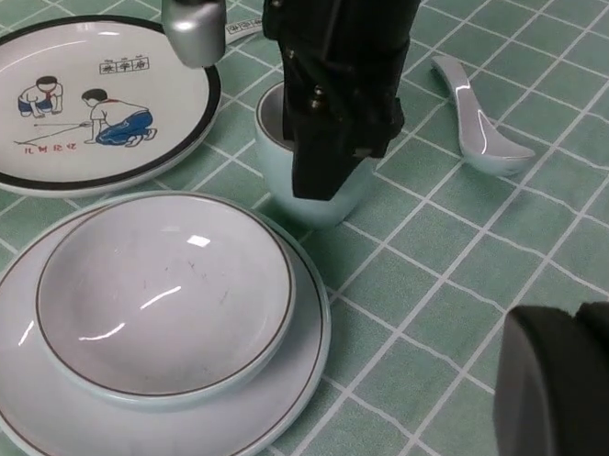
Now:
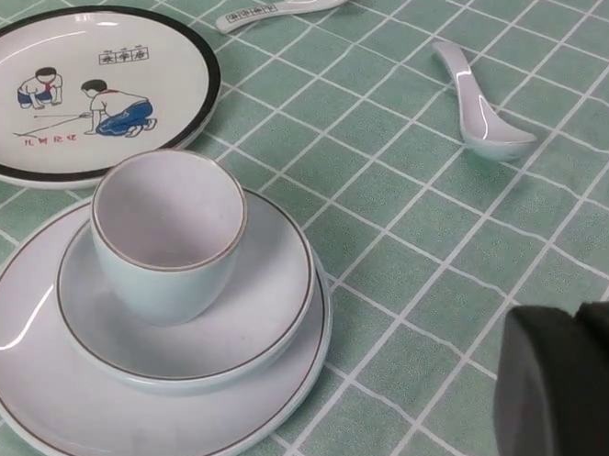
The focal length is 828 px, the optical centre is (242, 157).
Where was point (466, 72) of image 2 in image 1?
[465, 86]
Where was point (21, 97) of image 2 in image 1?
[21, 105]
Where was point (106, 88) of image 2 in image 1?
[106, 97]
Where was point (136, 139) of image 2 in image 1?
[136, 149]
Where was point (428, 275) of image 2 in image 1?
[426, 289]
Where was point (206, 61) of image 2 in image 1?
[206, 71]
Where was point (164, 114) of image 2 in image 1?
[164, 124]
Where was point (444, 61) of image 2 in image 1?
[443, 75]
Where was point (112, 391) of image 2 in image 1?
[109, 401]
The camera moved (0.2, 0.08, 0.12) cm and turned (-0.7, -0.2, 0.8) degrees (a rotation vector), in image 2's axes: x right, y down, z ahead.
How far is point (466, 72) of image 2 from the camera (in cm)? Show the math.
Match in image 1: (465, 86)
Lens distortion: small
With the camera's turn undone = (465, 86) rotated by (0.7, 0.2, -0.8) degrees = (467, 73)
Parallax in x = 467 - 466 = 1 px, too small to triangulate
Estimated depth: about 57.3 cm
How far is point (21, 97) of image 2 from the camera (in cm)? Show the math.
Match in image 1: (21, 105)
Lens distortion: small
With the camera's turn undone = (21, 105) rotated by (0.7, 0.2, -0.8) degrees = (23, 98)
Parallax in x = 23 - 21 = 2 px, too small to triangulate
Estimated depth: about 57.5 cm
